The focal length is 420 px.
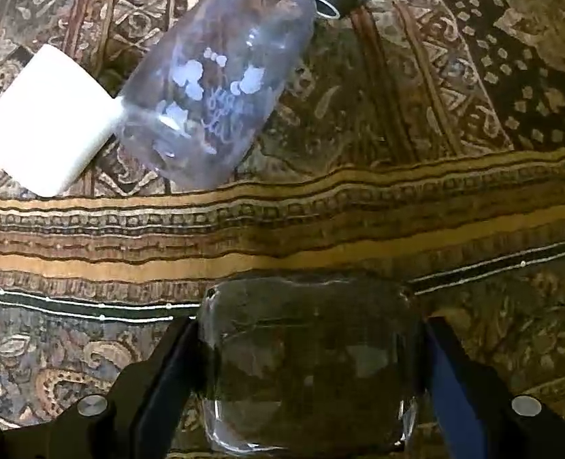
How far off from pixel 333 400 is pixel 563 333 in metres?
0.166

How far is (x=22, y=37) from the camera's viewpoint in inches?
11.09

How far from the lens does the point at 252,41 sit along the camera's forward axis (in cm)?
19.1

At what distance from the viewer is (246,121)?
0.631 ft

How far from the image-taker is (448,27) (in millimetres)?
258

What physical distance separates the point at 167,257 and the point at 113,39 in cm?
17.7

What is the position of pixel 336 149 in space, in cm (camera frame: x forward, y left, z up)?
(22.5, -2.9, 4.4)

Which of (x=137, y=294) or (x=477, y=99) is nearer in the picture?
(x=137, y=294)

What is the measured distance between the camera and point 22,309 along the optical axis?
0.678 feet

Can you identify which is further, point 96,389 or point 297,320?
point 96,389

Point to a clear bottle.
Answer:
(218, 82)

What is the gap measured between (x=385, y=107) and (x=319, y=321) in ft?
0.557

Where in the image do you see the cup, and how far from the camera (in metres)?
(310, 365), 0.101 metres

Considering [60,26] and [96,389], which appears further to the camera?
[60,26]

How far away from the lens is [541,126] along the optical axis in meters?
0.229

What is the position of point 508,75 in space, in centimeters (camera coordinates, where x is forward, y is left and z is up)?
(24.3, -15.3, 10.5)

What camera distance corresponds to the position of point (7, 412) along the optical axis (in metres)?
0.187

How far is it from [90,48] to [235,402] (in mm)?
277

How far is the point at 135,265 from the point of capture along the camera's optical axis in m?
0.212

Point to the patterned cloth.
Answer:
(450, 198)
